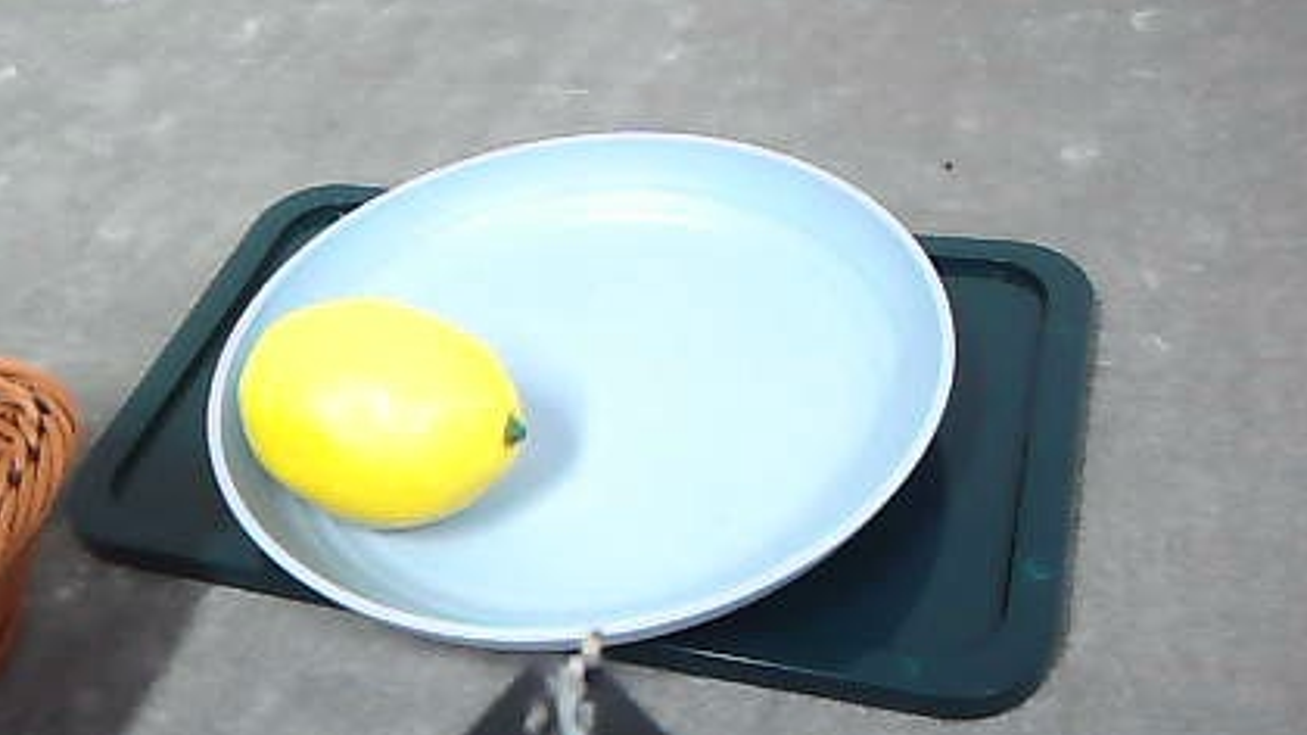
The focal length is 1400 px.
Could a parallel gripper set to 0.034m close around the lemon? no
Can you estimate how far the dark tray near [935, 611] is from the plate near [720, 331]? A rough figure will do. 0.11m
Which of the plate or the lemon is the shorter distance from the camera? the lemon
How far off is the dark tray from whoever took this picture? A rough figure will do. 0.33m
